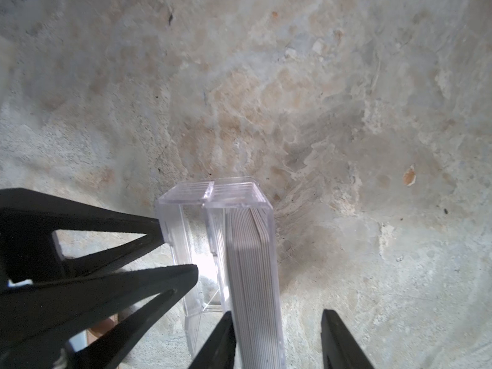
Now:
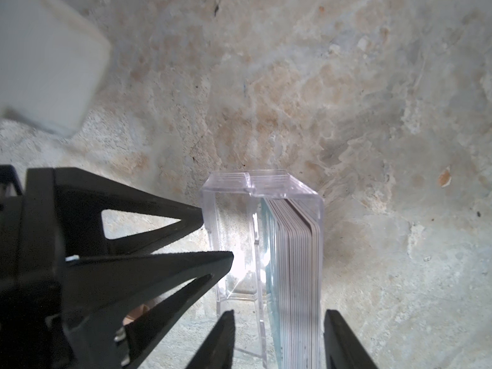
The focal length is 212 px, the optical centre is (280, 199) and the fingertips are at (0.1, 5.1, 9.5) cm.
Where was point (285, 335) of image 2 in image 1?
[246, 349]
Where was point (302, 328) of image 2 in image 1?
[262, 341]
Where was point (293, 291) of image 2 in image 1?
[248, 304]
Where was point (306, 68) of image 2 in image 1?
[265, 73]
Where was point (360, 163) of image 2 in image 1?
[325, 166]
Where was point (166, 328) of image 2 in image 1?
[124, 351]
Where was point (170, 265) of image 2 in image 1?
[120, 285]
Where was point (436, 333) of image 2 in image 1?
[415, 333]
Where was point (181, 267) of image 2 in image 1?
[133, 285]
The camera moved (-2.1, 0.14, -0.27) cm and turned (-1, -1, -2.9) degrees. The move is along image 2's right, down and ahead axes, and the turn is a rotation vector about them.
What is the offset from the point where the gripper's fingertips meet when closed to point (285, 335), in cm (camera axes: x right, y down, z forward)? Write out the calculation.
In image 1: (246, 349)
Lens distortion: small
With the camera's turn undone = (246, 349) rotated by (1, 1, 2.9) degrees = (243, 341)
Shift in x = 243 - 285 = -42 px
Pixels from centre = 243 - 280 = -37 px
Depth = (focal length · move right - pixels from centre · move ahead) / shift = (212 · (-2.1) - (-37) · (-0.27)) / (-42) = (-445.2 - 9.99) / (-42) = -455.19 / (-42) = 10.8 cm
Right of the camera ≈ 0.3 cm
Down from the camera ≈ 6.4 cm
Offset = (right, down, depth) - fingertips = (0.3, 6.4, 10.8) - (0.1, 5.1, 9.5) = (0.2, 1.3, 1.3) cm
Between the fingers? no
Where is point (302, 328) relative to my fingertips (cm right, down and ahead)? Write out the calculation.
In image 1: (262, 341)
Lens distortion: small
With the camera's turn undone = (262, 341) rotated by (1, 1, 2.9) degrees = (259, 335)
Shift in x = 259 - 302 = -43 px
Pixels from centre = 259 - 280 = -21 px
Depth = (focal length · move right - pixels from centre · move ahead) / shift = (212 · (-2.1) - (-21) · (-0.27)) / (-43) = (-445.2 - 5.67) / (-43) = -450.87 / (-43) = 10.5 cm
Right of the camera ≈ 1.1 cm
Down from the camera ≈ 6.0 cm
Offset = (right, down, depth) - fingertips = (1.1, 6.0, 10.5) - (0.1, 5.1, 9.5) = (1.0, 0.9, 1.0) cm
Between the fingers? maybe
